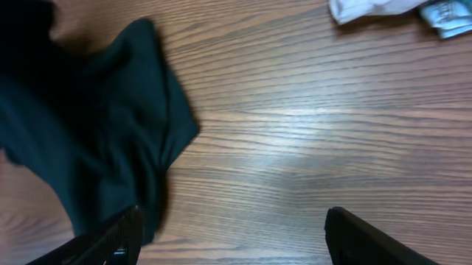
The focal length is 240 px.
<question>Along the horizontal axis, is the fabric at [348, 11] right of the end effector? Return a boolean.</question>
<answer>True</answer>
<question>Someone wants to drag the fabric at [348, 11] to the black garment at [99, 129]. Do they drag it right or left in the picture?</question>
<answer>Left.</answer>
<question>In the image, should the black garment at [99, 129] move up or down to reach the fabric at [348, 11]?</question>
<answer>Up.</answer>
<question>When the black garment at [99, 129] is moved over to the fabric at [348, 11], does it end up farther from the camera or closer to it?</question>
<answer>Closer.</answer>
